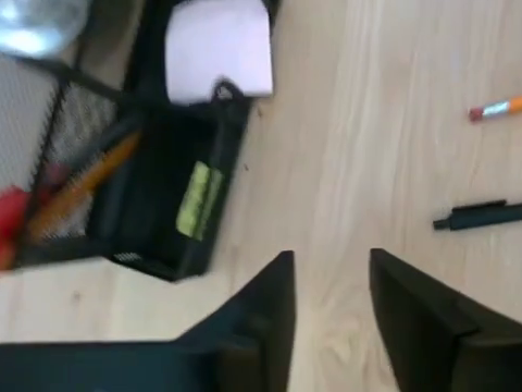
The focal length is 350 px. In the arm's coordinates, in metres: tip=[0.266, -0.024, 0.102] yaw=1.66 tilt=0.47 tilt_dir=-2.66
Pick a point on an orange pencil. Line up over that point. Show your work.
Orange pencil: at (84, 181)
Where the gripper would land: (347, 244)
Error right in the picture ≈ -0.151 m
Error up in the picture ≈ 0.038 m
Picture right, in the arm's axes = (cos(yaw), sin(yaw)) = (cos(1.66), sin(1.66)) = (-0.089, 0.996)
Picture up, in the arm's axes = (-sin(yaw), cos(yaw)) = (-0.996, -0.089)
Move = error right × picture right + error up × picture up = -0.151 × (-0.089, 0.996) + 0.038 × (-0.996, -0.089) = (-0.024, -0.154) m
Goal = tip + move = (0.266, -0.024) + (-0.024, -0.154) = (0.242, -0.178) m
Distance to move = √((-0.024)² + (-0.154)²) = 0.156 m
Lined up to begin with (within 0.02 m)? 0.156 ≥ 0.02, so no
